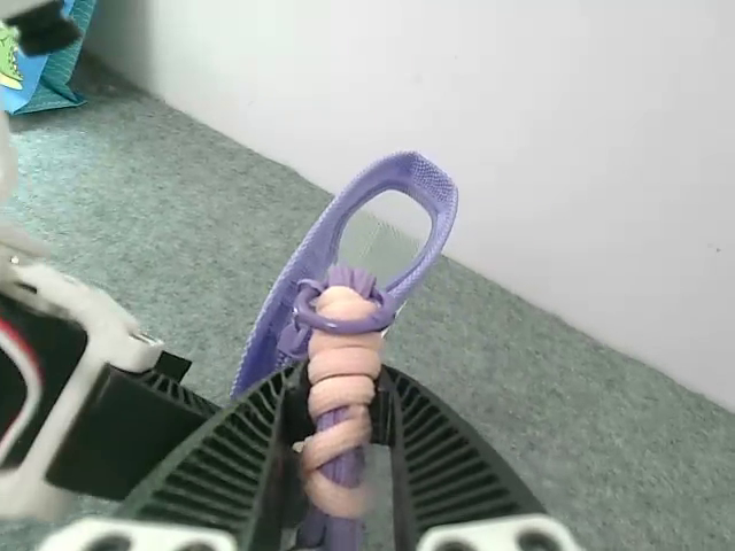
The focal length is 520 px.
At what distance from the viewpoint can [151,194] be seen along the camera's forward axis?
0.489m

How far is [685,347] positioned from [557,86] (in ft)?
0.842

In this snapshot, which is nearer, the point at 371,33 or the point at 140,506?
the point at 140,506

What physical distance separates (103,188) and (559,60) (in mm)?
409

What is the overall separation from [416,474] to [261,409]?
37mm

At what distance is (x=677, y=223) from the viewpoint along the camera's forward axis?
41.9 centimetres

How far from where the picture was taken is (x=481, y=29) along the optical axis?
1.382 feet

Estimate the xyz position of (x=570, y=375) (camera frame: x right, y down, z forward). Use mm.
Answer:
(166, 86, 449)

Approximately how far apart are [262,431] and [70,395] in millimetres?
57

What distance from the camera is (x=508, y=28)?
0.411 metres

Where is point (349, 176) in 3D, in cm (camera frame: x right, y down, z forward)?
(-3.1, -10.6, 54.6)

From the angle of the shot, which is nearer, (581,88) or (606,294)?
(581,88)

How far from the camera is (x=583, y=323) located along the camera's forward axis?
500 millimetres

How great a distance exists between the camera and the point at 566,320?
50.6 centimetres

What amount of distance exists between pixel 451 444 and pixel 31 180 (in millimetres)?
501

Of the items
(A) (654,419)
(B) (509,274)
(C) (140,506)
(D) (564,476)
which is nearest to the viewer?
(C) (140,506)

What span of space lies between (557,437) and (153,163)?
453 mm

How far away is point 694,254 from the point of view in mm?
425

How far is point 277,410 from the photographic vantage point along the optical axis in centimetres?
10.7

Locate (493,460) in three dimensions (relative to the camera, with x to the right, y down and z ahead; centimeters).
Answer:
(2.0, 3.2, 9.1)

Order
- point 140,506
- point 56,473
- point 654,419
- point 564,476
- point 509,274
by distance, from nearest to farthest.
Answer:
point 140,506 → point 56,473 → point 564,476 → point 654,419 → point 509,274

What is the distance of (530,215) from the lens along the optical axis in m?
0.474

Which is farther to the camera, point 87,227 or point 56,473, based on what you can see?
point 87,227
